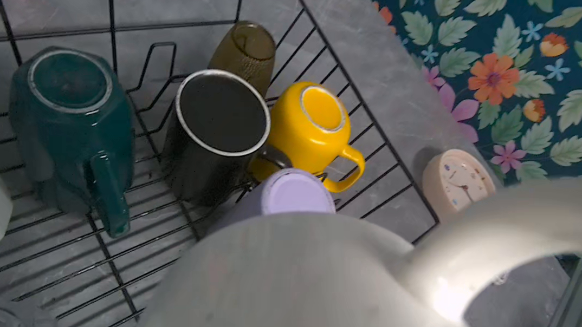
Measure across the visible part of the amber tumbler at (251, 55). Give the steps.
Physical span: about 5.7 cm
Edge pixels: (222, 39), (273, 67)
Apparent span = sqrt((273 - 222)^2 + (67 - 39)^2) = 58 px
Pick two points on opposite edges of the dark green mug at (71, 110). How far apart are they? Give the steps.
Physical span: about 13.0 cm
Edge pixels: (69, 213), (73, 49)
Apparent span = sqrt((73 - 69)^2 + (213 - 49)^2) = 164 px
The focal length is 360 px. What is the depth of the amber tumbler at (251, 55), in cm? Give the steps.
Depth = focal length * physical span / apparent span = 360 * 5.7 / 58 = 35.4 cm
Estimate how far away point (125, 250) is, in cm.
32.9
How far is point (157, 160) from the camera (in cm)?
38.9
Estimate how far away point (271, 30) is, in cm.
55.6
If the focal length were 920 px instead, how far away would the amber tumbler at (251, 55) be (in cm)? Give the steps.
Depth = focal length * physical span / apparent span = 920 * 5.7 / 58 = 90.4 cm
